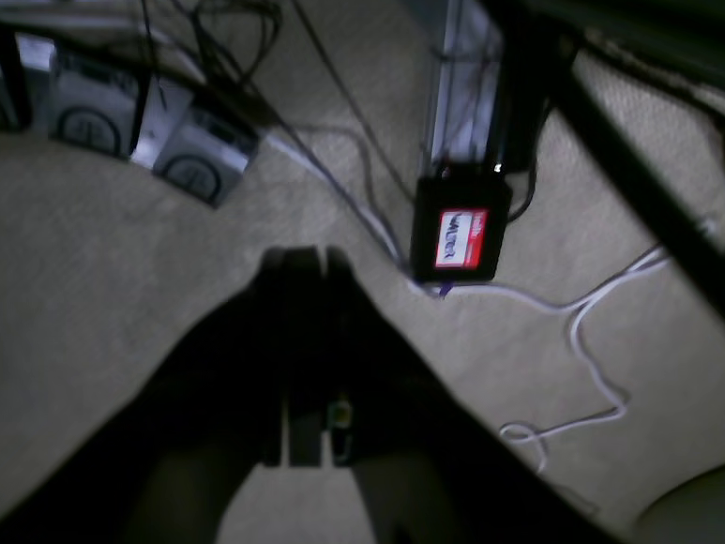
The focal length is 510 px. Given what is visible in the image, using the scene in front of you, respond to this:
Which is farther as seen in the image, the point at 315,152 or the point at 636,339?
the point at 636,339

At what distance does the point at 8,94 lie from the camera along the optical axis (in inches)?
19.80

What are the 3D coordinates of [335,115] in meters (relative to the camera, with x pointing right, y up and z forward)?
(-0.034, 0.178, 0.588)

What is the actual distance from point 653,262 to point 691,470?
0.546 metres

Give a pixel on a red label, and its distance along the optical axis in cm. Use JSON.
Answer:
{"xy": [461, 236], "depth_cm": 60.4}

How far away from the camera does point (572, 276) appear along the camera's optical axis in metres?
0.791

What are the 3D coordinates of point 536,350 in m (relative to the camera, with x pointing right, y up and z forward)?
(0.276, -0.128, 0.865)

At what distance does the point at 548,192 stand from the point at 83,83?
1.894ft

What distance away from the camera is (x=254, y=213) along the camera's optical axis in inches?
25.25

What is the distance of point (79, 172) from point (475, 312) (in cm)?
58.9

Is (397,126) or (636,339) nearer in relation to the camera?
(397,126)

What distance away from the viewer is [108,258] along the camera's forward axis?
65.1 cm

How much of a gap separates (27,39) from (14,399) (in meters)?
0.593

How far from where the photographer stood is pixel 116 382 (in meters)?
0.783

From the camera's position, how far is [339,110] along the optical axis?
1.916 feet

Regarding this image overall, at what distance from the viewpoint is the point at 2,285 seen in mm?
660

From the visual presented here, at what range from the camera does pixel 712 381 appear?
94.1 centimetres

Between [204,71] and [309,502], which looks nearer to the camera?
[204,71]
